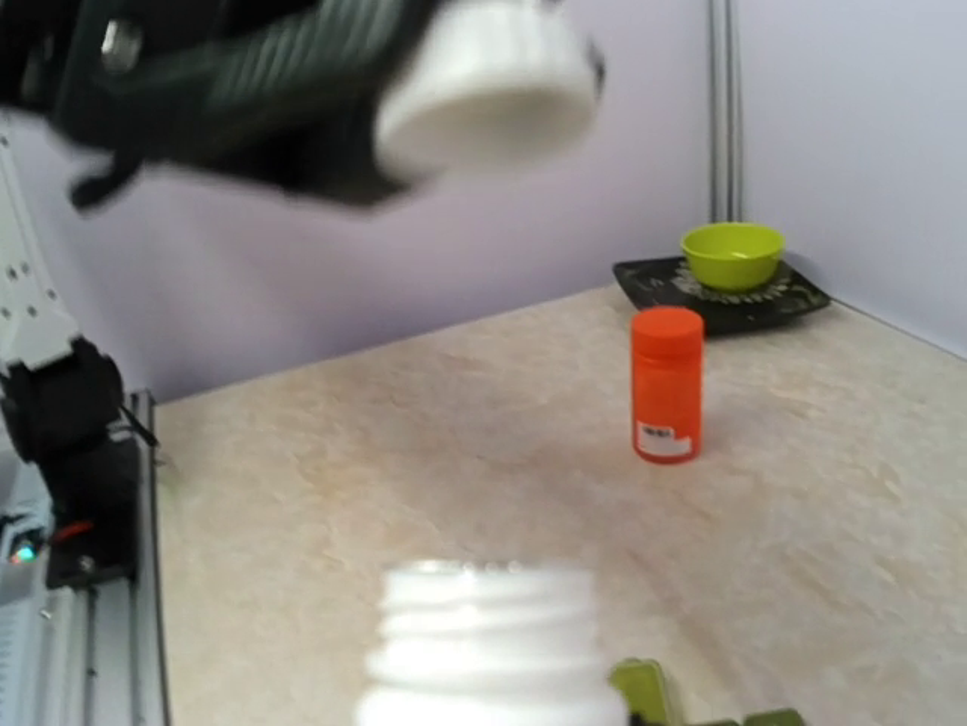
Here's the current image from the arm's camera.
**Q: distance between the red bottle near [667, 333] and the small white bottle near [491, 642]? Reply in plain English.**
46.9 cm or so.

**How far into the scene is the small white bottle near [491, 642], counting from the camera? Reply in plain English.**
Roughly 7.5 cm from the viewpoint.

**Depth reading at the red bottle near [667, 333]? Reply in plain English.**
About 52.3 cm.

